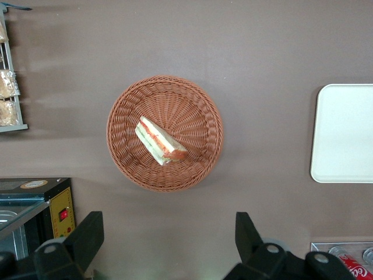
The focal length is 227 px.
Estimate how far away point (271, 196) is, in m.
0.64
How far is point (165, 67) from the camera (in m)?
0.59
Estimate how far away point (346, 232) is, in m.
0.65
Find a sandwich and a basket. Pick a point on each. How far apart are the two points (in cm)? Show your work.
Sandwich: at (159, 141), depth ~ 52.2 cm
Basket: at (195, 99), depth ~ 57.3 cm
Gap across the image ~ 13.6 cm
Depth gap = 57.3 - 52.2 = 5.1 cm
Total distance = sqrt(gap across the image**2 + depth gap**2) = sqrt(13.6**2 + 5.1**2) = 14.5 cm
